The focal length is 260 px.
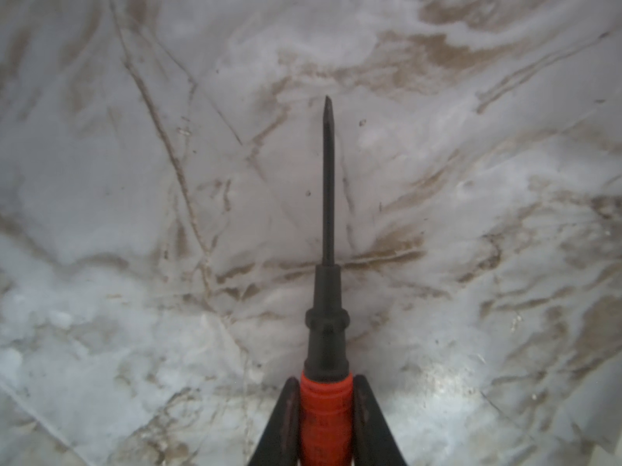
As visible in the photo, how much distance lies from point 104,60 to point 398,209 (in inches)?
4.68

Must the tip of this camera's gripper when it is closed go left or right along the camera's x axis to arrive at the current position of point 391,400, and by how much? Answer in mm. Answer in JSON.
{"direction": "right", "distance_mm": 25}

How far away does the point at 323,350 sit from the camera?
79mm

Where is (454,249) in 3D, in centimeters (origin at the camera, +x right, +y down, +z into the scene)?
(5.1, 0.5, 8.9)

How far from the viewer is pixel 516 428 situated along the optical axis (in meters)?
0.092

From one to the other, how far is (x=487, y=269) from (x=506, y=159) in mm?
35

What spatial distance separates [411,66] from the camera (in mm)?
85

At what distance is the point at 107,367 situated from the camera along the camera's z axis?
0.118 m

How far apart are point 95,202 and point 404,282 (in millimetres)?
124

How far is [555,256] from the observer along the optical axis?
8.3 centimetres

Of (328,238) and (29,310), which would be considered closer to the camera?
(328,238)

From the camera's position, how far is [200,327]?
0.108 metres

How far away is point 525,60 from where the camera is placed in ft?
0.261

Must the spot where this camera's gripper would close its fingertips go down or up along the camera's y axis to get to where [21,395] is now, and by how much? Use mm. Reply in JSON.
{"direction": "down", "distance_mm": 18}

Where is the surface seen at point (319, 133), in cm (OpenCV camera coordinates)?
(0.3, -3.3, 9.2)

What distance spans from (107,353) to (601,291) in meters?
0.192

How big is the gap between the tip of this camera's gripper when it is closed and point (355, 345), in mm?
17

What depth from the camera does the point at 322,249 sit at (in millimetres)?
97

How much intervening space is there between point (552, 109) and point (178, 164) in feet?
0.425

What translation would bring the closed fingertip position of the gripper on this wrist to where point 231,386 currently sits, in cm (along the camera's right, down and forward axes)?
(-3.8, 0.8, 1.5)

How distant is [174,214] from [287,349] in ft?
0.217

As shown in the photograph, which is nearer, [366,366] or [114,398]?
[366,366]

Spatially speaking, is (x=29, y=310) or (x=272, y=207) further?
(x=29, y=310)

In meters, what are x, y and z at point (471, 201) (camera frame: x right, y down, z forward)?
(0.055, -0.010, 0.086)

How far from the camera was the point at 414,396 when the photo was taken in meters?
0.097
